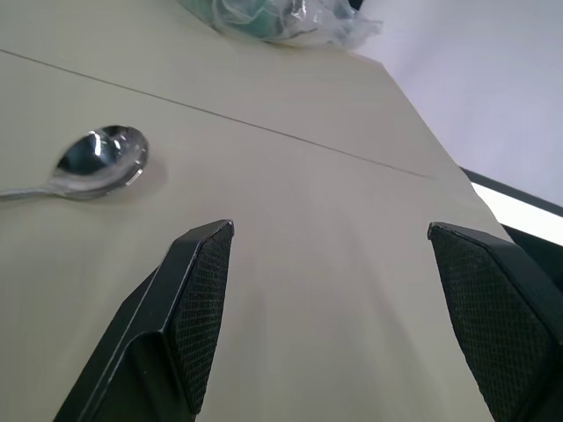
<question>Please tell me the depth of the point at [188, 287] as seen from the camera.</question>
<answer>6.6cm.</answer>
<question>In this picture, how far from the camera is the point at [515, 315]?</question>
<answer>6.2cm.</answer>
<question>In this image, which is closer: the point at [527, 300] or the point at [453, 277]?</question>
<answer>The point at [527, 300].</answer>
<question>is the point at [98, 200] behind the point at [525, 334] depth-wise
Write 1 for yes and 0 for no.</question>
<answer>1</answer>
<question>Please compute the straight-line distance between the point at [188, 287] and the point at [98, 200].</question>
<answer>12.3cm.</answer>
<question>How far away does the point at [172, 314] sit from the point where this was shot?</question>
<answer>6.0cm.</answer>
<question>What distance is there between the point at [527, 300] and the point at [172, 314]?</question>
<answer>6.2cm.</answer>
